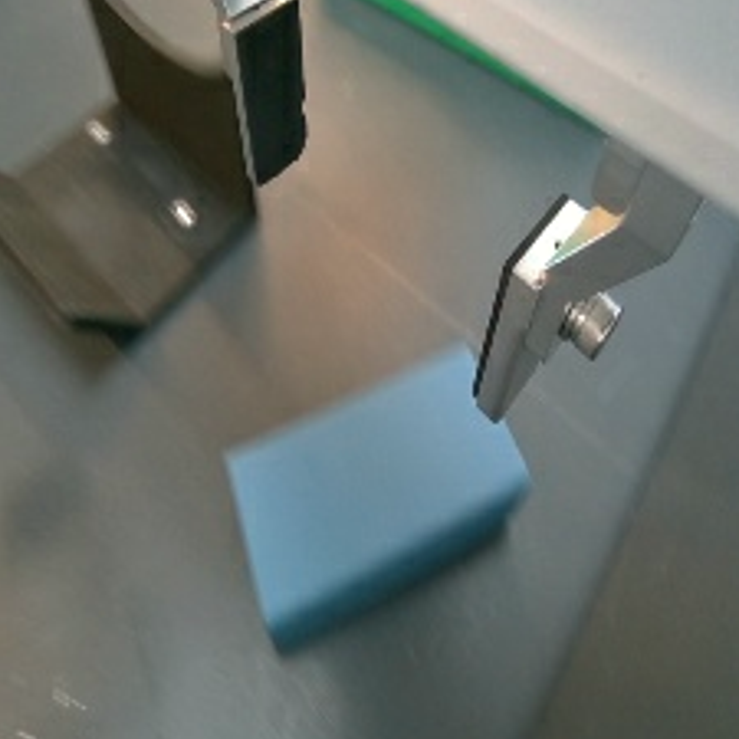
### How far is the spot at 336,142 from where the picture was taken? Roughly is fine.
31 cm

### Is the distance from the camera to the spot at 149,622 greater than the distance to the spot at 113,87?
no

### How far back from the lens is the spot at 343,234? Roughly is fine.
27 cm

### How far from the spot at 113,87 is the spot at 566,681? Roughly is fine.
33 cm

### how far apart the spot at 343,234 and the spot at 14,612
Roughly is fine.
19 cm

### For this image, determine the depth of the spot at 14,612. Roughly is fine.
19 cm

